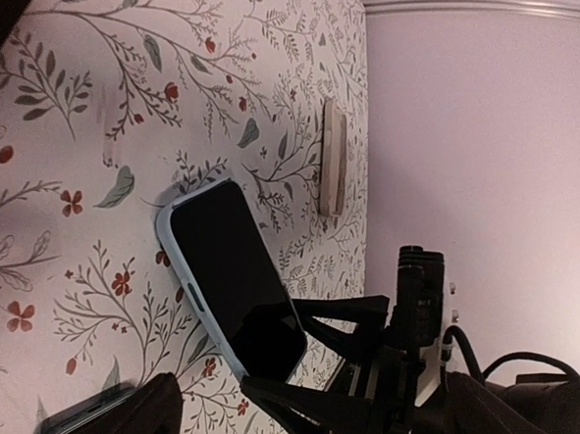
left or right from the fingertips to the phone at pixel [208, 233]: left
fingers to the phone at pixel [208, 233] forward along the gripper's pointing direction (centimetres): 11.0
